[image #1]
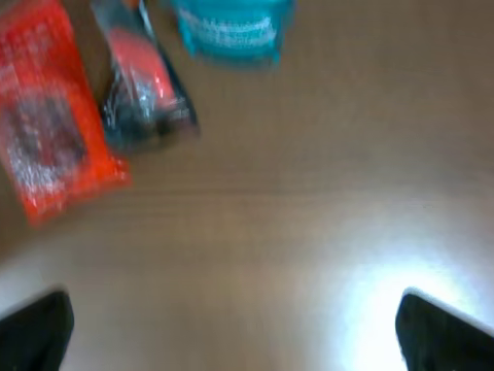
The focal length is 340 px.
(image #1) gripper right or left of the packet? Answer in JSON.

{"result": "right"}

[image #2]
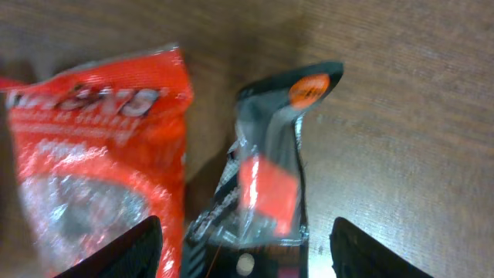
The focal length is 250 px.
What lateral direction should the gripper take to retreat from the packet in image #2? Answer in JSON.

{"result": "right"}

